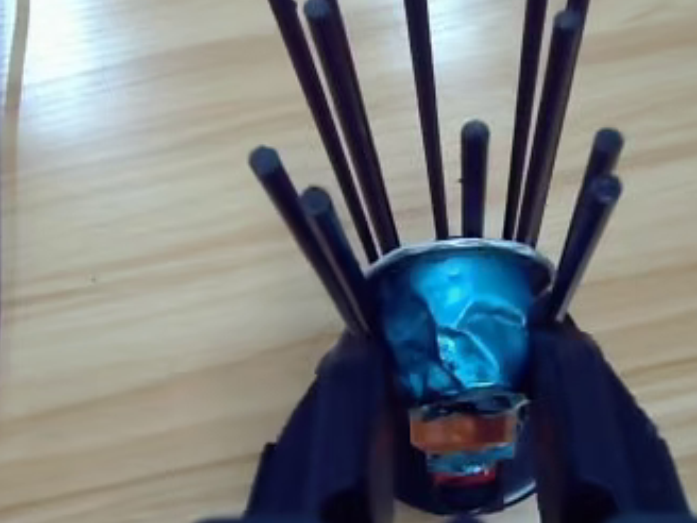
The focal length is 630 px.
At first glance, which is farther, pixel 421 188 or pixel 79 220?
pixel 79 220

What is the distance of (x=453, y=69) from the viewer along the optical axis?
32.7 cm

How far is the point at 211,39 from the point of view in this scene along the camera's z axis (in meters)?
0.357

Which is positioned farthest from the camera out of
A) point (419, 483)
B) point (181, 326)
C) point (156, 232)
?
point (156, 232)

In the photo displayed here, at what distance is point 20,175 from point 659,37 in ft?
1.044

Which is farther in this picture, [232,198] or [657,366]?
[232,198]

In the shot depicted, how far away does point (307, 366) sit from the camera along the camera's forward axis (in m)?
0.279

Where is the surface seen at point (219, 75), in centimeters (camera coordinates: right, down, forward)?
(-6.1, -9.0, 34.8)

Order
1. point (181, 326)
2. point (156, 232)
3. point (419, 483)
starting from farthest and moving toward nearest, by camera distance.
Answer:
point (156, 232)
point (181, 326)
point (419, 483)

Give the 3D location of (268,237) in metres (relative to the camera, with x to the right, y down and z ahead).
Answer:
(-0.036, -0.010, 0.308)

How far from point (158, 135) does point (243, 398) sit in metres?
0.140

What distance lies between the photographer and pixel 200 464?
10.61 inches

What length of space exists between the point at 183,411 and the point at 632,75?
263mm

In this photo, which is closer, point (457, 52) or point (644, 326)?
point (644, 326)

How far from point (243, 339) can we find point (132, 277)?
6.0 centimetres

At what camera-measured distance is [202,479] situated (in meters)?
0.267

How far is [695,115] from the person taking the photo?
0.295 m

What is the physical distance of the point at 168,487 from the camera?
268mm

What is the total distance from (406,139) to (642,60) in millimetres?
124

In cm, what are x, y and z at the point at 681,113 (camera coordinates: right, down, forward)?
(15.9, -7.2, 29.7)

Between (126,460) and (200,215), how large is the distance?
0.115 metres

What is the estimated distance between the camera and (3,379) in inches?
11.82

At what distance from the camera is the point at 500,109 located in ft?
1.032
